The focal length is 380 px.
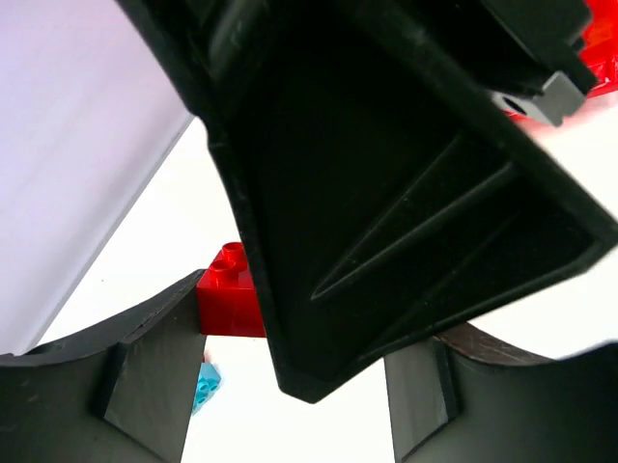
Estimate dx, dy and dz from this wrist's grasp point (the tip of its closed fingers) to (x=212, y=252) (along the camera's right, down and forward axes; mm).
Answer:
(-96, 0, 268)

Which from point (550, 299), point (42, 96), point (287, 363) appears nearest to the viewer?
point (287, 363)

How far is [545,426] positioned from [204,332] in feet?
0.345

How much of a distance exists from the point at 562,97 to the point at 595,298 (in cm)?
27.2

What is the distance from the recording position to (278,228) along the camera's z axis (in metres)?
0.069

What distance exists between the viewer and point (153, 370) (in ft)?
0.298

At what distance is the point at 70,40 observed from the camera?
0.406 m

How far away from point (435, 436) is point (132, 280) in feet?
1.421

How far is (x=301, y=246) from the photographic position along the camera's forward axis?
0.071m

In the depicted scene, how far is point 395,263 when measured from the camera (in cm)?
7.4

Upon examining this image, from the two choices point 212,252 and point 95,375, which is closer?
point 95,375

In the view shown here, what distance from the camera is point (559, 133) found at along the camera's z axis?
33.3 centimetres

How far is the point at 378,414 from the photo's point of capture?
0.974 feet

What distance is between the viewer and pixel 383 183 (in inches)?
2.56

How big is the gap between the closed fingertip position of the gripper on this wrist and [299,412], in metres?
0.214

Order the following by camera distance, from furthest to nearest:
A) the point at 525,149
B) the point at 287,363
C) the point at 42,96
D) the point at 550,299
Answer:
the point at 42,96
the point at 550,299
the point at 287,363
the point at 525,149

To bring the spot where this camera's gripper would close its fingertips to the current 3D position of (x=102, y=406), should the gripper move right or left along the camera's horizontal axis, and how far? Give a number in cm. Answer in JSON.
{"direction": "left", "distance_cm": 3.2}

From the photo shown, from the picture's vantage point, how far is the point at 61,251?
48.3 centimetres

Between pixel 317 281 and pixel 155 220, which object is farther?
pixel 155 220

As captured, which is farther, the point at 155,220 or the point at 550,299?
the point at 155,220

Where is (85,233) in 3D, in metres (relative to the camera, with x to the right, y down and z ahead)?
(-0.293, -0.005, 0.500)

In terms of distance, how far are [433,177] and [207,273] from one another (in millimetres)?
95

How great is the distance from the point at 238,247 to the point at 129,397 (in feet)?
0.228

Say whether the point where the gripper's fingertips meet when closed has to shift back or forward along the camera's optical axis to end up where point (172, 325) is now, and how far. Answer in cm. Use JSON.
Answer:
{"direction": "back", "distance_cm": 4.6}

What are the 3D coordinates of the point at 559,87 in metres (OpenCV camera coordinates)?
(0.049, -0.029, 0.072)

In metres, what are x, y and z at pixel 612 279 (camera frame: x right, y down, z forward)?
(0.228, 0.031, 0.277)

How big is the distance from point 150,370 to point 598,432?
85mm
